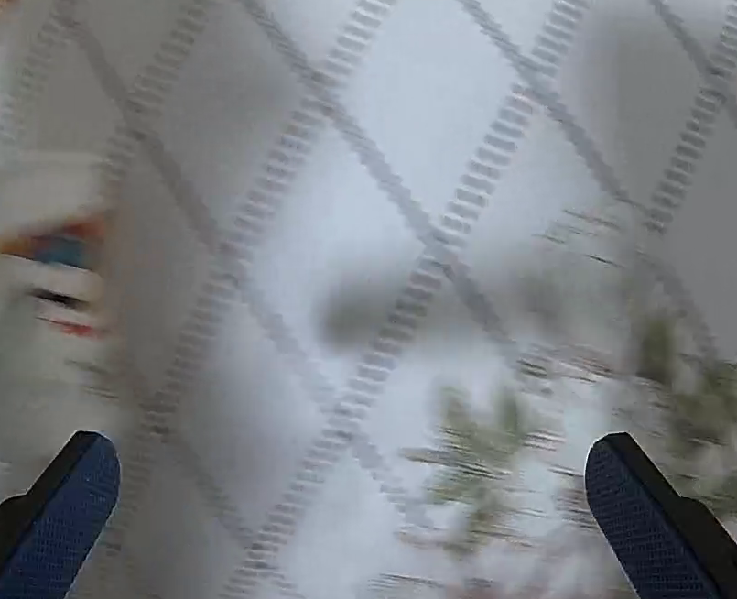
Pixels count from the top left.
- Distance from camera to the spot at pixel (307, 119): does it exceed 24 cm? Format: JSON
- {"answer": false}
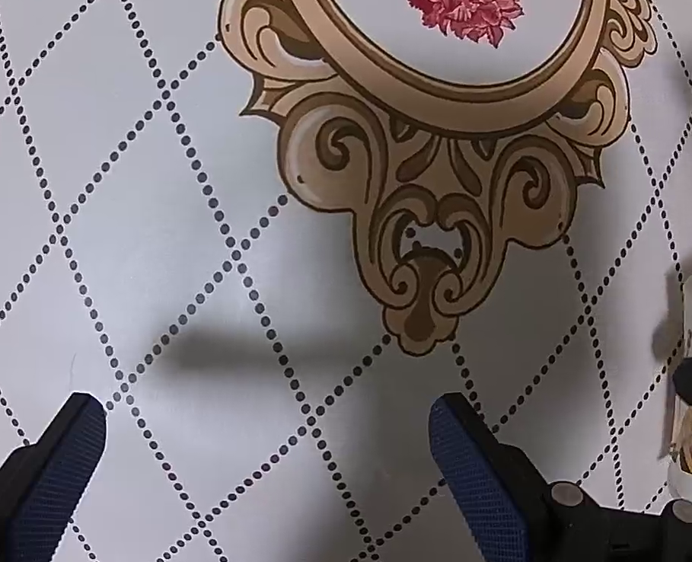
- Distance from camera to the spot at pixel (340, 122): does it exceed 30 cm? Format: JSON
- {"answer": false}
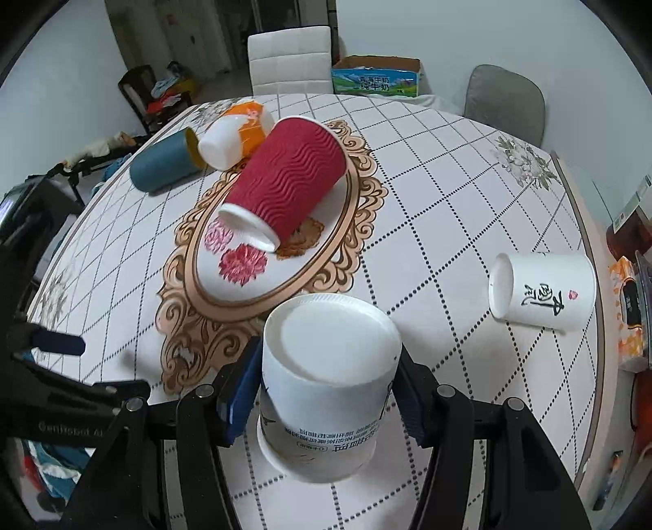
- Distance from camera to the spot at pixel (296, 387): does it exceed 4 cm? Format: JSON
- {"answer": true}
